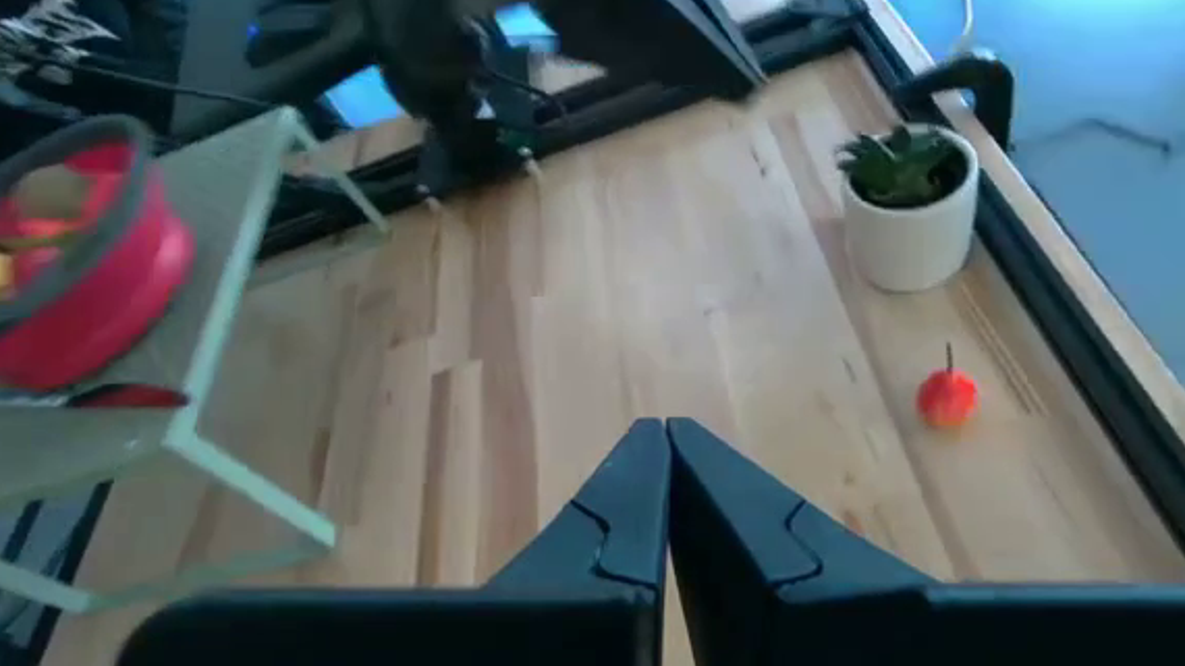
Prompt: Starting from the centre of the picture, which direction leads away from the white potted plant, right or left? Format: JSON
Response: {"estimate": "left"}

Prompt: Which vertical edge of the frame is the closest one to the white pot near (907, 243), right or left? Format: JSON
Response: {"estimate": "right"}

